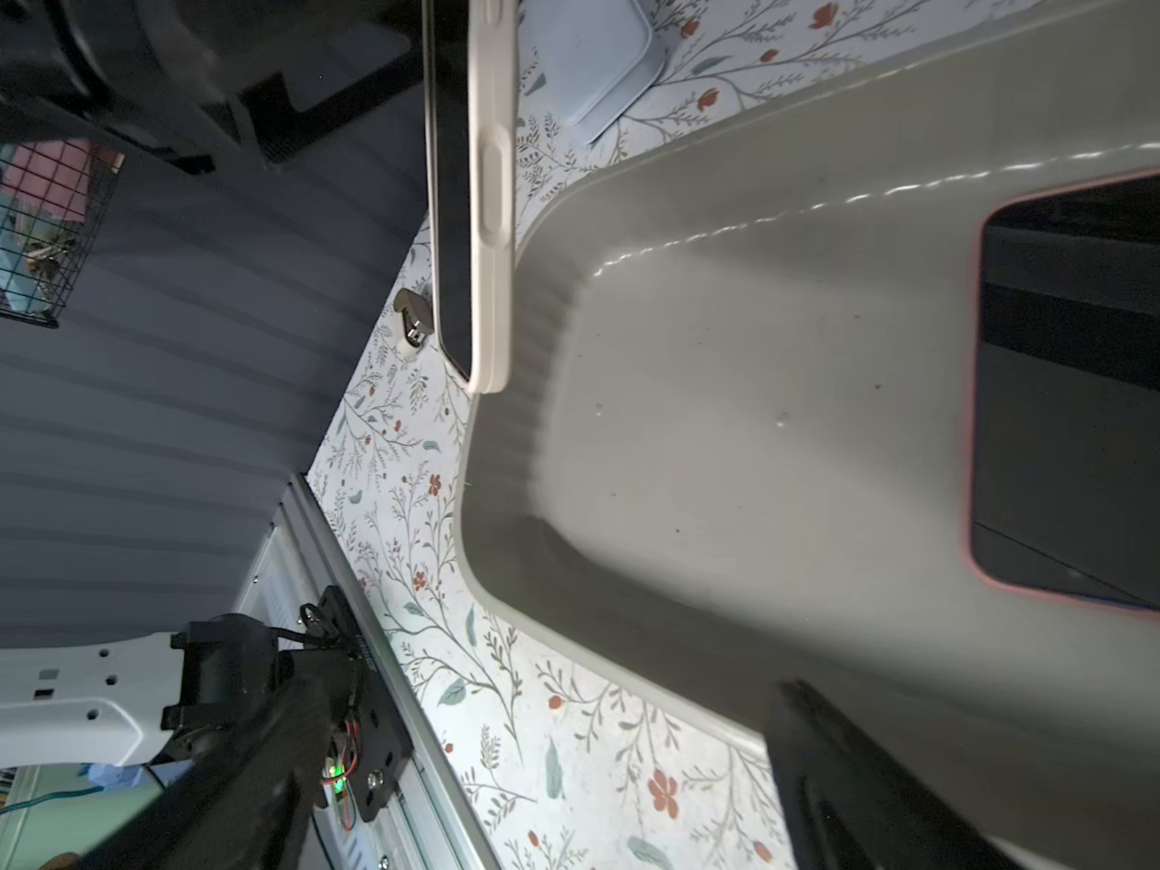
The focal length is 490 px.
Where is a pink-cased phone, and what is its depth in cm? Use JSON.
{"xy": [1120, 390], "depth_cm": 17.4}
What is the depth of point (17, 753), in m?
0.268
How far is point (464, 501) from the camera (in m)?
0.313
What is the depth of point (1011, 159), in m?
0.201
